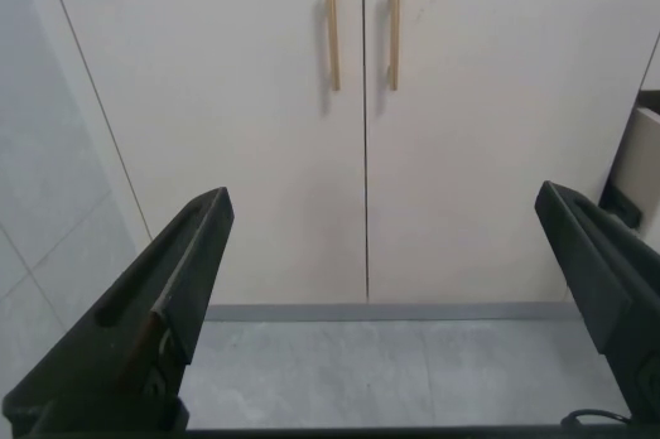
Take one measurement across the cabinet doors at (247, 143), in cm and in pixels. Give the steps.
Physical size ≈ 38.6 cm
Edge pixels: (118, 145), (364, 142)
Size in the image = √((364 − 118)² + (145 − 142)²) = 246 px
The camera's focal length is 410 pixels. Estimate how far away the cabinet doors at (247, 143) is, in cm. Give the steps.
Distance from the camera = focal length × physical size / size in the image = 410 × 38.6 / 246 = 64.3 cm
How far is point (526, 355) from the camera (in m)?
0.89
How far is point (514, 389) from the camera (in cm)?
83.5
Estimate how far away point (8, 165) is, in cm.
48.3
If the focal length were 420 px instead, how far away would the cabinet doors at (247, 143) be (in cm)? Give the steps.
Distance from the camera = focal length × physical size / size in the image = 420 × 38.6 / 246 = 65.9 cm
